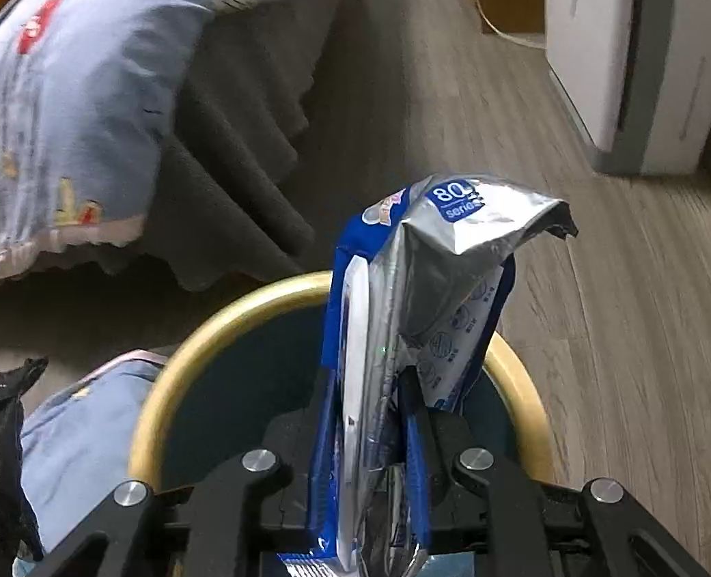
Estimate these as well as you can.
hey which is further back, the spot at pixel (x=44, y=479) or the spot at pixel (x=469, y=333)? The spot at pixel (x=44, y=479).
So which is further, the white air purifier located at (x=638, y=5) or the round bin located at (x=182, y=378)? The white air purifier.
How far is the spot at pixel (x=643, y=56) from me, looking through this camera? About 437 millimeters.
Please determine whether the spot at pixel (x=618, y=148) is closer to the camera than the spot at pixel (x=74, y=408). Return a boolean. False
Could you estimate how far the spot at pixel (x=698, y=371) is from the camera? About 412 millimeters.
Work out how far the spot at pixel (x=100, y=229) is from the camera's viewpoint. About 269 millimeters.
